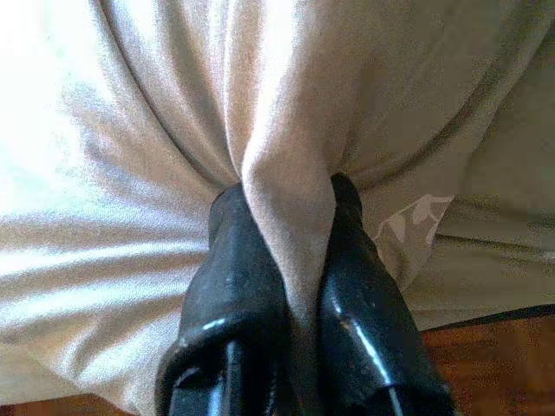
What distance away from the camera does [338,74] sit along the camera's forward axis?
0.204 feet

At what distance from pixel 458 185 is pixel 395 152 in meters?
0.03

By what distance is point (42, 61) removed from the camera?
0.305 ft

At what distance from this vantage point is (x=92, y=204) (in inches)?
3.84

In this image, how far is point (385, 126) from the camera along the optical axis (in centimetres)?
9.2

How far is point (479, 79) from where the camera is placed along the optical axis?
9.3cm

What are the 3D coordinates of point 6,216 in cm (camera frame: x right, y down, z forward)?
(-7.8, 0.3, 9.9)

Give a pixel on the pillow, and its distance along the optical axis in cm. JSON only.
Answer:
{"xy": [286, 208], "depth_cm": 5.8}

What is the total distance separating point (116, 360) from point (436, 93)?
117 millimetres

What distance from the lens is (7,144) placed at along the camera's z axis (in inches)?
3.97

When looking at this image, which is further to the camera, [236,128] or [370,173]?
[370,173]

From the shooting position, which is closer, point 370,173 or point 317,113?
point 317,113

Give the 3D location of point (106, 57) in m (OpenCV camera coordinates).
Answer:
(-0.043, -0.037, 0.085)

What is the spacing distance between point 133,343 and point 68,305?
2.2 centimetres

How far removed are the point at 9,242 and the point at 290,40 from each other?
0.10 m

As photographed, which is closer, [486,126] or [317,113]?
[317,113]

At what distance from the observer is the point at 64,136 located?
96 mm

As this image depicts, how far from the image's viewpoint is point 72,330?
0.333 ft
